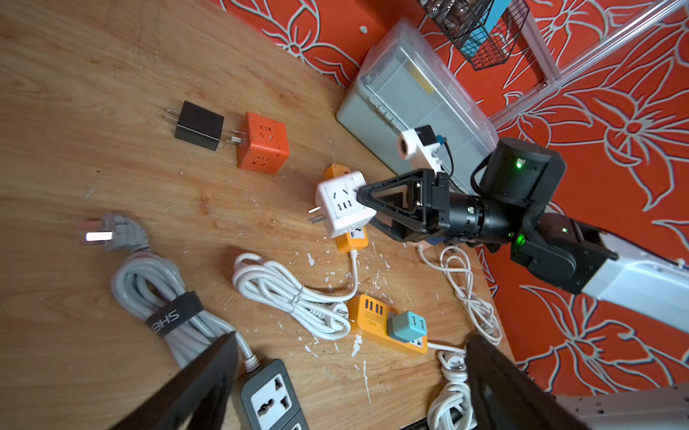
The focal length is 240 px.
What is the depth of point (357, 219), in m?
0.291
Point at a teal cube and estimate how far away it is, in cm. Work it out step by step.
Position in the image: (406, 325)
Edges: (387, 330), (426, 324)
Span in the image = sqrt((426 - 387)^2 + (330 - 324)^2) = 39 px
Physical span: about 5.9 cm
Distance from the camera = focal length * physical span / span in the image = 240 * 5.9 / 39 = 36.3 cm
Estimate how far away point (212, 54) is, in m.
0.427
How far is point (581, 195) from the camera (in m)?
0.650
